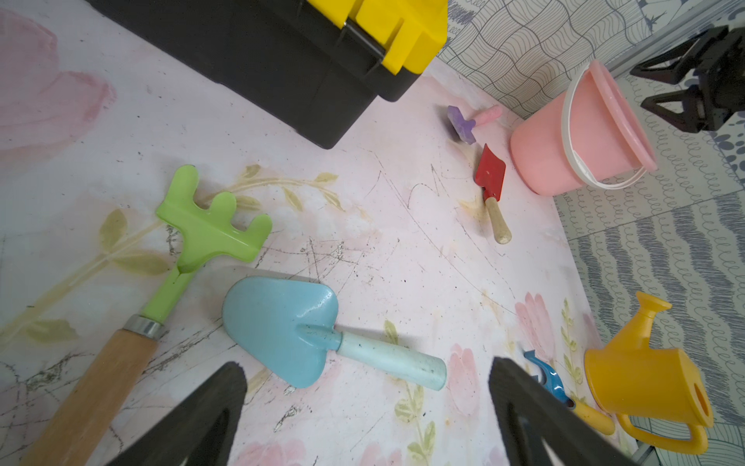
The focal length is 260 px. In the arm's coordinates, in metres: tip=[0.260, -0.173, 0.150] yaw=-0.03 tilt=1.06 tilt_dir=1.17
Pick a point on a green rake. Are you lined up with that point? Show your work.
Green rake: pixel (210, 225)
Where the gripper would land if lowered straight down: (276, 374)
Gap right in the picture ≈ -0.065 m
Gap up in the picture ≈ 0.091 m
Picture right, in the arm's axes = (cos(yaw), sin(yaw)) = (cos(-0.03), sin(-0.03)) = (1.000, -0.030)
Picture up, in the arm's axes = (-sin(yaw), cos(yaw)) = (0.030, 1.000)
Move = gap right * picture right + gap up * picture up = -0.065 * (1.000, -0.030) + 0.091 * (0.030, 1.000) = (-0.062, 0.093) m
Target = tip + move = (0.260, -0.173) + (-0.062, 0.093) = (0.198, -0.080) m
Distance to move = sqrt((-0.062)^2 + 0.093^2) = 0.112 m
Lined up (within 0.02 m)? 0.112 >= 0.02, so no
